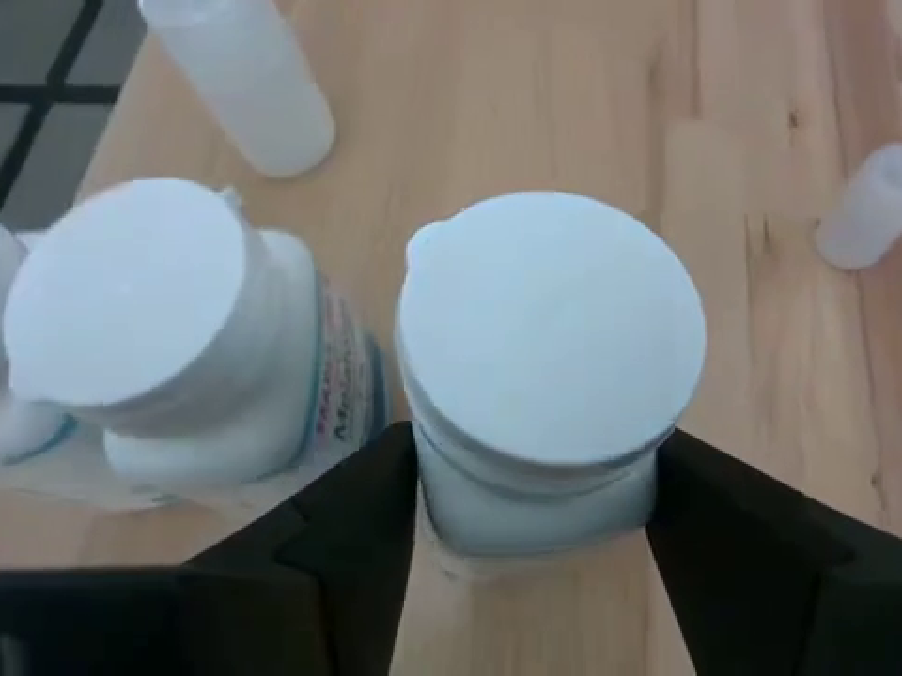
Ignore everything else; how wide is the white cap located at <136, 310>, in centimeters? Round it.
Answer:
4cm
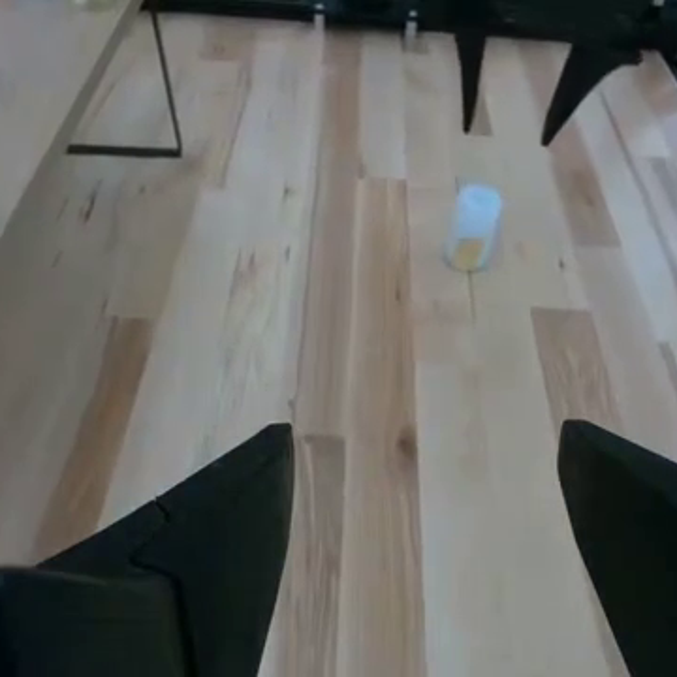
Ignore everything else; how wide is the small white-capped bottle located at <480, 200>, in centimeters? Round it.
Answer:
3cm
